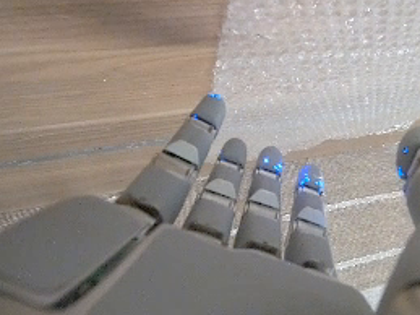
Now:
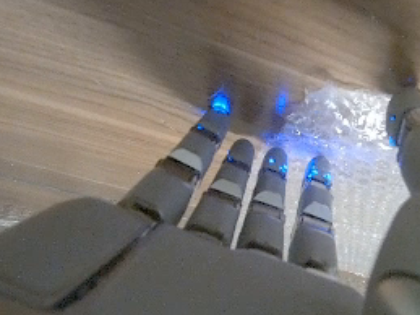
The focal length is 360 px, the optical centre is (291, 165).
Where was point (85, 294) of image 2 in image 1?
on the gripper
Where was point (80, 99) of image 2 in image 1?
out of view
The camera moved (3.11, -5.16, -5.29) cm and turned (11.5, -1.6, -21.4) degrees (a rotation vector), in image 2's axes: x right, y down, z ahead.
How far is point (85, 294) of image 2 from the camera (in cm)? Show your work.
In image 1: it moves with the camera, so can't triangulate
Depth by eye: about 5.9 cm
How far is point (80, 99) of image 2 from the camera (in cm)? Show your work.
In image 1: out of view, so can't triangulate
Depth by eye: about 20.0 cm
